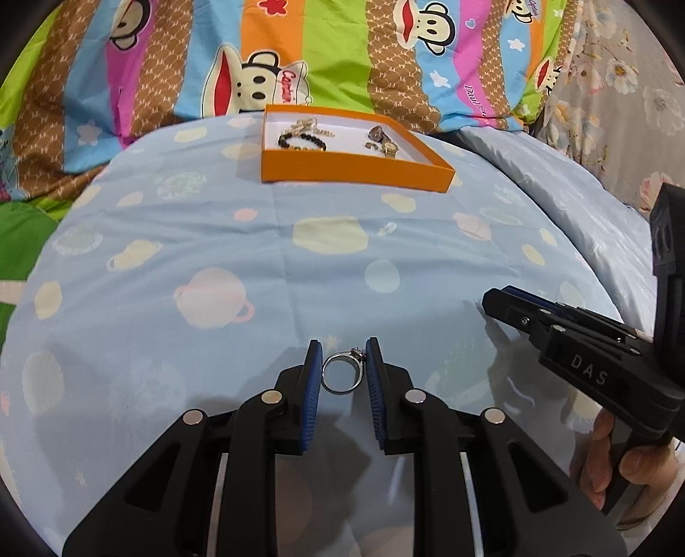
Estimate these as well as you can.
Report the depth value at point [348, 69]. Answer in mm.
Around 422 millimeters
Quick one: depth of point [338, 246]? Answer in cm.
Around 18.4 centimeters
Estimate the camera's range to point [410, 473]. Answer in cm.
Around 9.6 centimeters
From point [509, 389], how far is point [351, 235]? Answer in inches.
Around 6.1 inches
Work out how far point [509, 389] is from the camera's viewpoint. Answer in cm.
Around 13.1 centimeters
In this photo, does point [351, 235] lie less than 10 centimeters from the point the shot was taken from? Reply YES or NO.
NO
